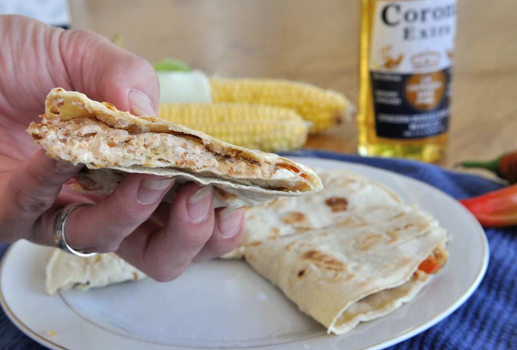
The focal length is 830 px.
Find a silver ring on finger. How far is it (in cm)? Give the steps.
Pixel: (62, 229)
Edges: (63, 208), (71, 254)
Apparent span = √((71 − 63)² + (254 − 208)²) = 47 px
Real span ≈ 2.0 cm
Depth = focal length × real span ÷ apparent span = 830 × 2.0 ÷ 47 = 35.3 cm
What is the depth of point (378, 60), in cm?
56.1
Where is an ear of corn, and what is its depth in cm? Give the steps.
Pixel: (241, 124)
Edges: (159, 110), (306, 134)
Apparent span = √((306 − 159)² + (134 − 110)²) = 149 px
Real span ≈ 10.5 cm
Depth = focal length × real span ÷ apparent span = 830 × 10.5 ÷ 149 = 58.5 cm
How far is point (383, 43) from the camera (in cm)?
55.4
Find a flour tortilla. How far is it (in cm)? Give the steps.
Pixel: (163, 152)
Edges: (31, 123), (318, 189)
Apparent span = √((318 − 31)² + (189 − 123)²) = 294 px
Real span ≈ 10.5 cm
Depth = focal length × real span ÷ apparent span = 830 × 10.5 ÷ 294 = 29.6 cm
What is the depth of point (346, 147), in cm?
63.5
